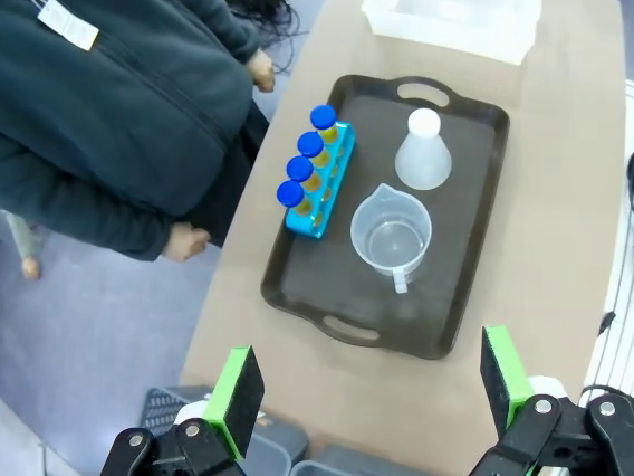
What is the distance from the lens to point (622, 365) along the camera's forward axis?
56.6cm

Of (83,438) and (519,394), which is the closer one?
(519,394)

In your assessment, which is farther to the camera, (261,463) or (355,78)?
(355,78)

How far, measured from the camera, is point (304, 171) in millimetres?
516

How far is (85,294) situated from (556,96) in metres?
2.038

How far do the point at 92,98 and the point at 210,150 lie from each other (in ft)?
0.757

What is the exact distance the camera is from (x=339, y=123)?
578mm

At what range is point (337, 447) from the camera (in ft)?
1.708

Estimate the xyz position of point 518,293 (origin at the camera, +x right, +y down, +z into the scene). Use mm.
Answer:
(287, 80, 527)

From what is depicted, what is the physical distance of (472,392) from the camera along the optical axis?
0.514 m

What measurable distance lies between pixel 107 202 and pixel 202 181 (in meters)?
0.170

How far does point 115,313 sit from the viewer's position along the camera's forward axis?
67.50 inches

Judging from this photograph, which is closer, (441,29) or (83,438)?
(441,29)

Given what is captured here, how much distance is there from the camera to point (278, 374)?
0.584m

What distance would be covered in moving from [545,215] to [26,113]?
0.732m

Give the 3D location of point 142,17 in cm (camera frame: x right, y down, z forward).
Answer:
(-24.8, -30.8, 47.5)

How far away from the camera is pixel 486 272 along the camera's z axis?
0.545 m
